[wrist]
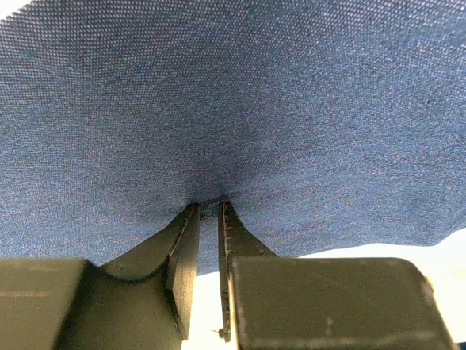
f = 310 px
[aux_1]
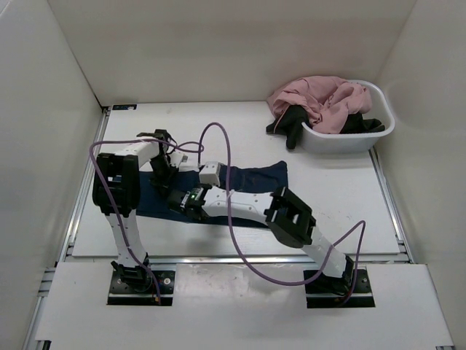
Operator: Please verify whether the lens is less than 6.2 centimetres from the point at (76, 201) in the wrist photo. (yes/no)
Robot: no
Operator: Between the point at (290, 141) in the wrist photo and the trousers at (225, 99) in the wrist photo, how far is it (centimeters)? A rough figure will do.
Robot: 3 centimetres
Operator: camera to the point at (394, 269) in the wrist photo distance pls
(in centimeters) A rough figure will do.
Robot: 3 centimetres
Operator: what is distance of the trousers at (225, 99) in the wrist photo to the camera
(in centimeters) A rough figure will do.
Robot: 10 centimetres
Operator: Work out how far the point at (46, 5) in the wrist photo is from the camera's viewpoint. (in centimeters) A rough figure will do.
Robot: 7 centimetres
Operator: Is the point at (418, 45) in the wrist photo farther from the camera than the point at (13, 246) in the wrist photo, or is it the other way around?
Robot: the point at (13, 246) in the wrist photo
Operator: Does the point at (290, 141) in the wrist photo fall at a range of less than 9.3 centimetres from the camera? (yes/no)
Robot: no
